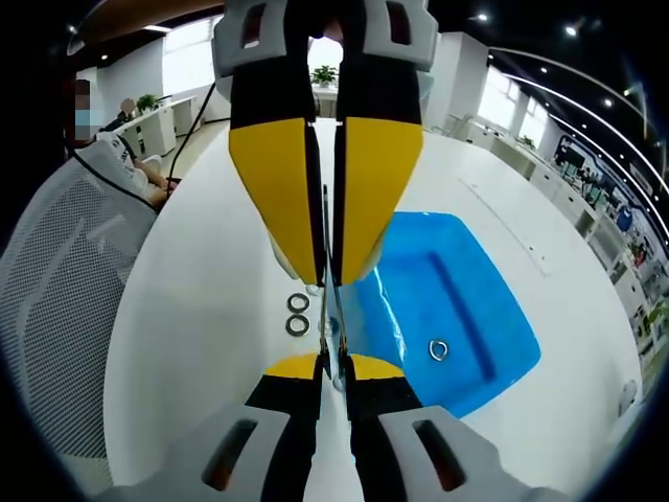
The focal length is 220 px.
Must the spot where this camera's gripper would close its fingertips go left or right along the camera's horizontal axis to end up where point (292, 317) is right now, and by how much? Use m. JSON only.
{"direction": "left", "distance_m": 0.039}

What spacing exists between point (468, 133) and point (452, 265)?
379.2 cm

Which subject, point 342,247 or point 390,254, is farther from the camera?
point 390,254

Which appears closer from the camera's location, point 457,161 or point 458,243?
point 458,243

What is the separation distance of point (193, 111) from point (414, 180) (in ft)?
14.461

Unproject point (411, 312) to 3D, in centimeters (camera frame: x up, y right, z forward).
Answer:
(-4.9, 6.5, 18.1)

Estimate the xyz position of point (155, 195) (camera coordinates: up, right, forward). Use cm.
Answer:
(22.6, -67.4, 59.5)

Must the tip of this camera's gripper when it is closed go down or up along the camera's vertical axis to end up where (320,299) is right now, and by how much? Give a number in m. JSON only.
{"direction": "up", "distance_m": 0.025}

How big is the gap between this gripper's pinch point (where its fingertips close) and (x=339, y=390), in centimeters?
3.2

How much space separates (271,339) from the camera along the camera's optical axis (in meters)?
0.154

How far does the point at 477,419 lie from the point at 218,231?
317mm

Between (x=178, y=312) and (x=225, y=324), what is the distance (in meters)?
0.050

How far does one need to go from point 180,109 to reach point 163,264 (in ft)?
14.201

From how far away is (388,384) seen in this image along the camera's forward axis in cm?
7.4

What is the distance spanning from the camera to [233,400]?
11.6cm

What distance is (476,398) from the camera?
0.301ft

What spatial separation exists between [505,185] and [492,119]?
4.773 m

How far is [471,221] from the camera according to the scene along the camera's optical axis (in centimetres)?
30.8

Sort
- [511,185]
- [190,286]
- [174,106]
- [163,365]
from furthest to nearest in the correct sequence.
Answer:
1. [174,106]
2. [511,185]
3. [190,286]
4. [163,365]

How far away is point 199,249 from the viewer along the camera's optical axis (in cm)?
20.6

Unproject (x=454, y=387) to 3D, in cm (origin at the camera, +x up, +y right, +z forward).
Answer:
(-10.3, 9.2, 13.2)

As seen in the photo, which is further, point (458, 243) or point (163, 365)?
point (458, 243)

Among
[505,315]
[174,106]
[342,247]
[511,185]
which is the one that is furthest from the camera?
[174,106]

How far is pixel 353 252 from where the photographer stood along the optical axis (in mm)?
61

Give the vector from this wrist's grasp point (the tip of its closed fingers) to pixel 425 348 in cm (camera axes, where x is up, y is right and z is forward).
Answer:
(-1.3, 6.8, 3.1)

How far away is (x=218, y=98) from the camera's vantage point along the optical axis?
309.6 cm

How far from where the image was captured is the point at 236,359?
138 mm
